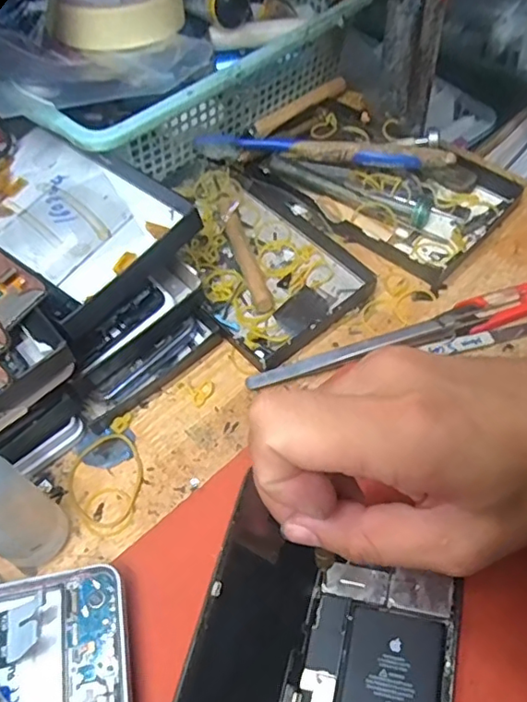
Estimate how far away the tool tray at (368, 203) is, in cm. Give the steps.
Opposite edges: (278, 131), (483, 242)
Real size ≈ 17.0 cm
Size in the image = sqrt((483 - 278)^2 + (242 - 131)^2) = 233 px
Focal length ≈ 570 px
Distance from the camera = focal length * real size / size in the image = 570 * 17.0 / 233 = 41.6 cm
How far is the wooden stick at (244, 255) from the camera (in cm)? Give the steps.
Opposite edges: (223, 197), (266, 313)
Real size ≈ 8.4 cm
Size in the image = sqrt((266 - 223)^2 + (313 - 197)^2) = 124 px
Distance from the camera = focal length * real size / size in the image = 570 * 8.4 / 124 = 38.6 cm
